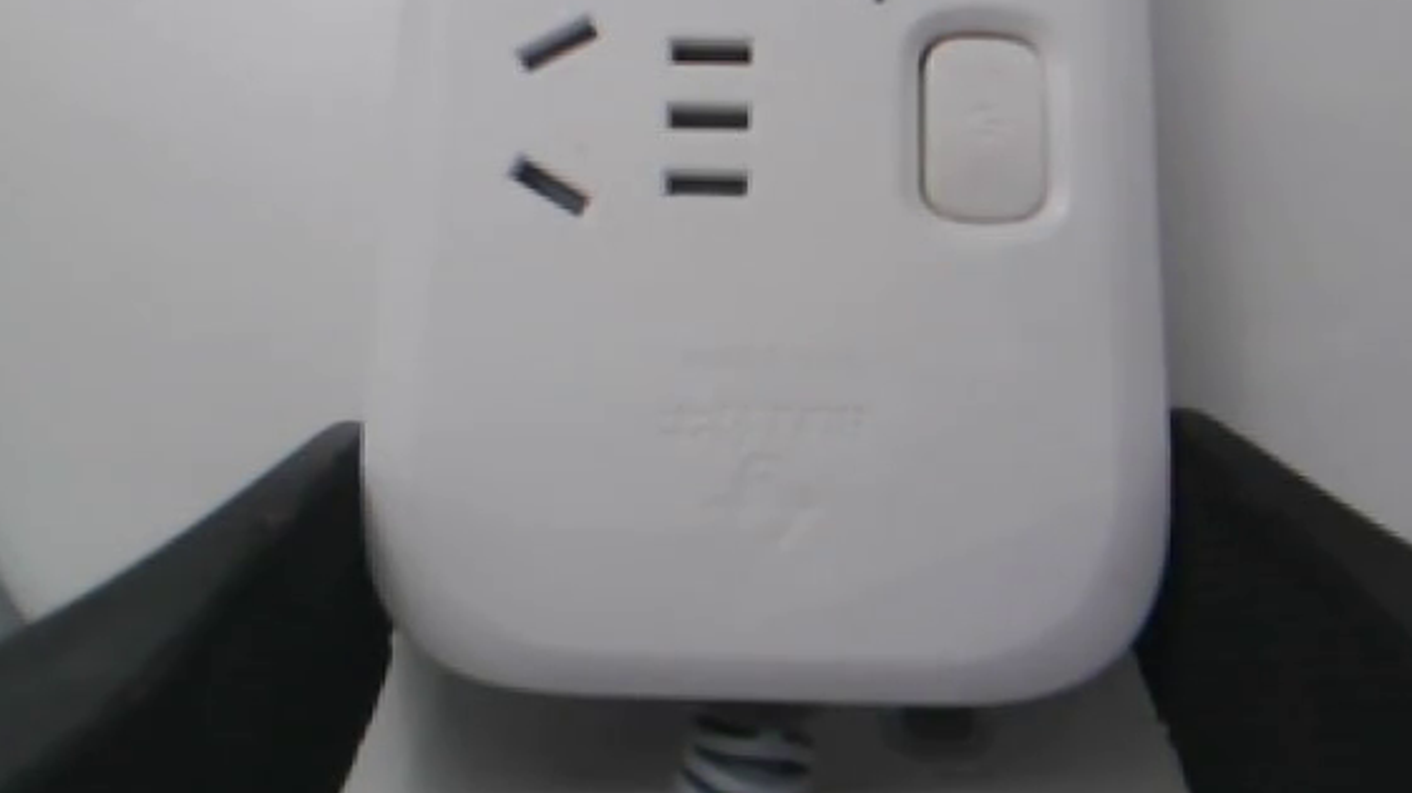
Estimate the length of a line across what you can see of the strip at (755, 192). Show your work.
Real size ≈ 6.5 cm
Endpoints: (434, 192), (1156, 192)
Size in pixels = 1156 - 434 = 722 px
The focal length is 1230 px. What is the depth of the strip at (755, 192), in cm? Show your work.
Distance = focal length * real size / size in pixels = 1230 * 6.5 / 722 = 11.1 cm
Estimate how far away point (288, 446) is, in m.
0.136
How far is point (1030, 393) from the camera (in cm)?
10.5
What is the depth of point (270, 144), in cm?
14.3
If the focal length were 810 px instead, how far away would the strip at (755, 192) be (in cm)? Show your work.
Distance = focal length * real size / size in pixels = 810 * 6.5 / 722 = 7.3 cm
